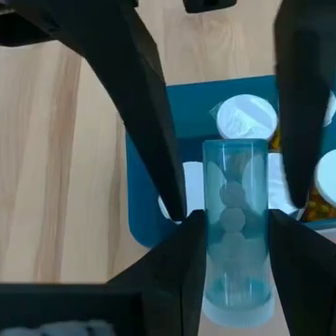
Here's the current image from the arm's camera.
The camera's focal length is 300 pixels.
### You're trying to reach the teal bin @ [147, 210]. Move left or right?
Left

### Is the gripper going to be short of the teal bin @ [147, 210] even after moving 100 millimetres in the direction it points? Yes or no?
No

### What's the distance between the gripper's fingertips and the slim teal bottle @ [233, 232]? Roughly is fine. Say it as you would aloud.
Thirteen millimetres

